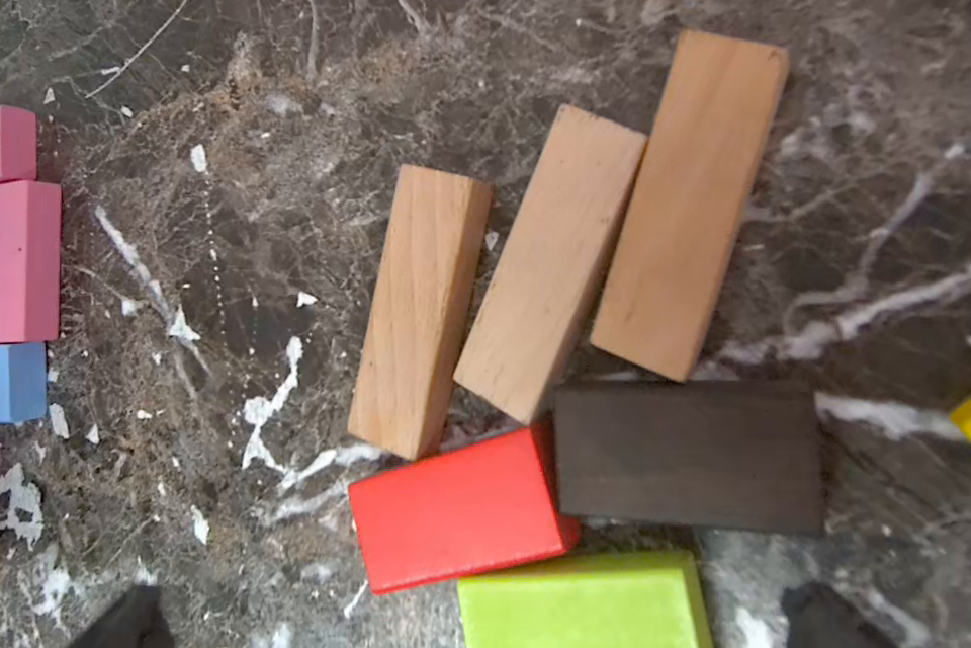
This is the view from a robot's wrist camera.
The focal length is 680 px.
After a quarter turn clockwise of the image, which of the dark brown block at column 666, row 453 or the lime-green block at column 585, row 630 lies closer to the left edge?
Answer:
The lime-green block
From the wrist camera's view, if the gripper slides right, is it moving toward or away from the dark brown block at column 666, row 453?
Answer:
Toward
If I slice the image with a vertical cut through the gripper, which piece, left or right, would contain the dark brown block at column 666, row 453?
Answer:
Right
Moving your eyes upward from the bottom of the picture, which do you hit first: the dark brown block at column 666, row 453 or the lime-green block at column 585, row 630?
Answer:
The lime-green block
